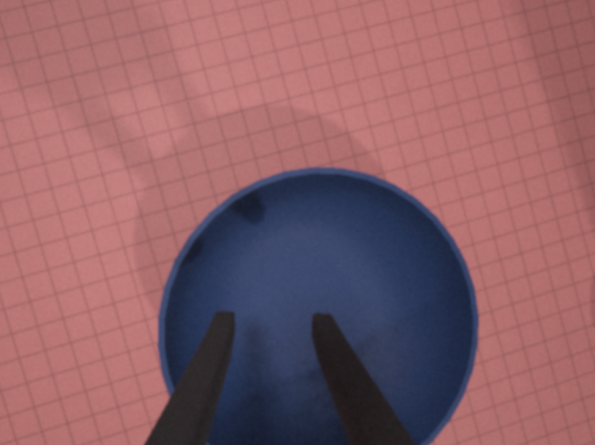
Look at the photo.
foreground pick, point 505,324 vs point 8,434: Point 8,434.
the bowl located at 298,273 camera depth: 21 cm.
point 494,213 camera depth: 24 cm.
